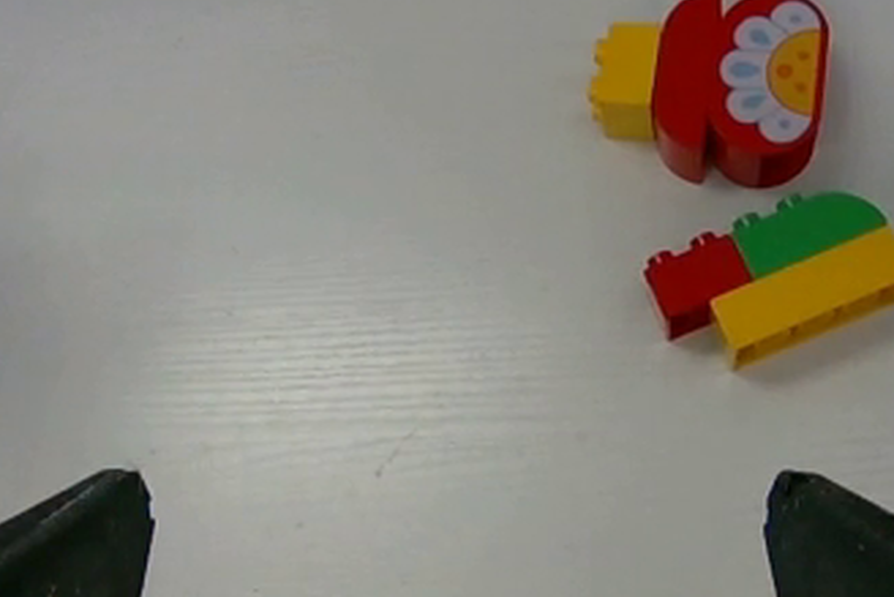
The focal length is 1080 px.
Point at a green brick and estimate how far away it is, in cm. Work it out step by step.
Pixel: (808, 224)
Endpoints: (743, 251), (863, 199)
Size in the image = sqrt((863 - 743)^2 + (251 - 199)^2) = 131 px
Actual size ≈ 4.2 cm
Depth = focal length * actual size / size in the image = 1080 * 4.2 / 131 = 34.6 cm
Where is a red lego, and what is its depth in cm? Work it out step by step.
Pixel: (688, 279)
Endpoints: (655, 301), (742, 263)
Size in the image = sqrt((742 - 655)^2 + (301 - 263)^2) = 95 px
Actual size ≈ 3.1 cm
Depth = focal length * actual size / size in the image = 1080 * 3.1 / 95 = 35.2 cm
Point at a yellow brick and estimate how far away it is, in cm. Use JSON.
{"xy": [857, 279], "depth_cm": 34.7}
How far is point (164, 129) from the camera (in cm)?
45.6
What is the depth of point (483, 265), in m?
0.409
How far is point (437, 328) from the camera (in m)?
0.407
